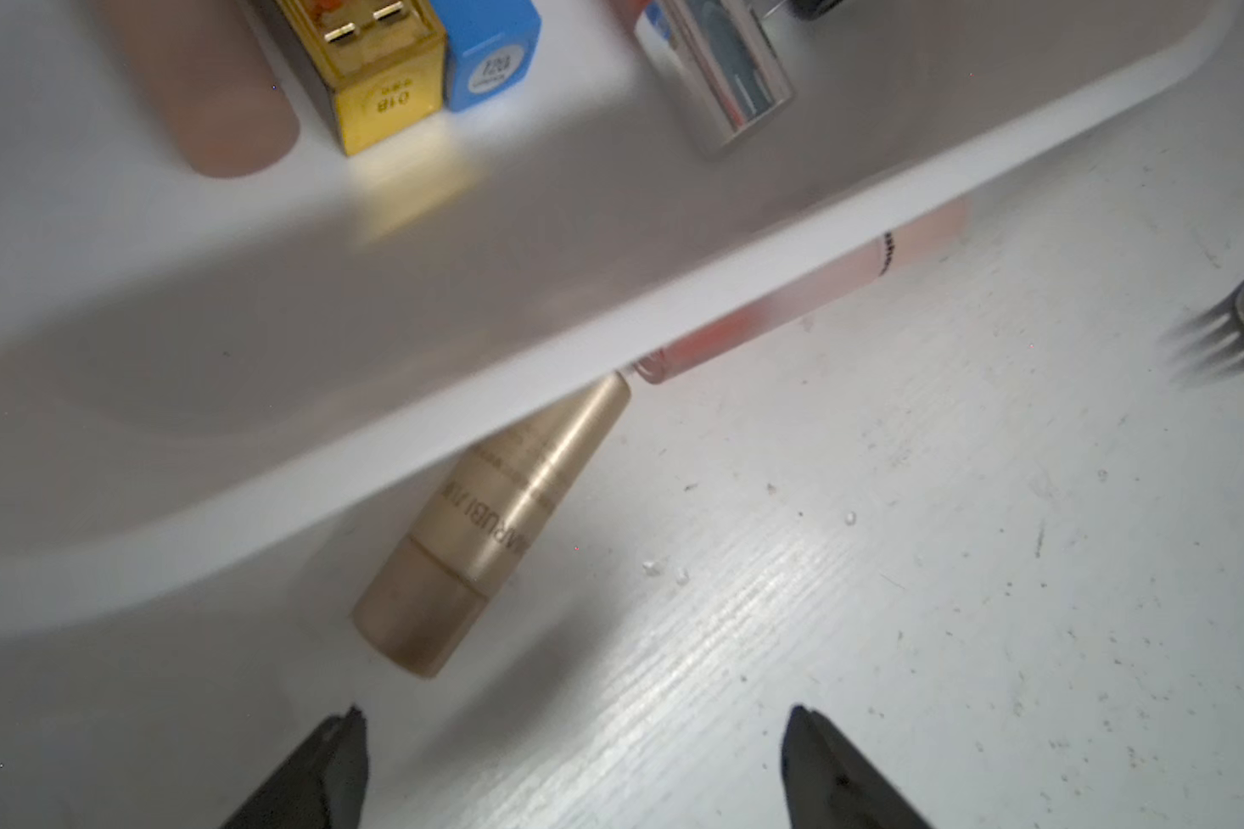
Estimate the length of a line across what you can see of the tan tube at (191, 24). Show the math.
Real span ≈ 2.0 cm
Edges: (126, 59), (235, 2)
Span in pixels = √((235 - 126)² + (59 - 2)²) = 123 px
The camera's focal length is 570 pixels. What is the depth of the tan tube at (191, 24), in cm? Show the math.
Depth = focal length · real span / span in pixels = 570 · 2.0 / 123 = 9.3 cm
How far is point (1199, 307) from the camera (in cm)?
19.2
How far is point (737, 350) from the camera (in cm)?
14.0
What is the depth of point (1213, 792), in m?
0.18
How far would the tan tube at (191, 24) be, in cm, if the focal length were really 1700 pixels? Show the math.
Depth = focal length · real span / span in pixels = 1700 · 2.0 / 123 = 27.6 cm
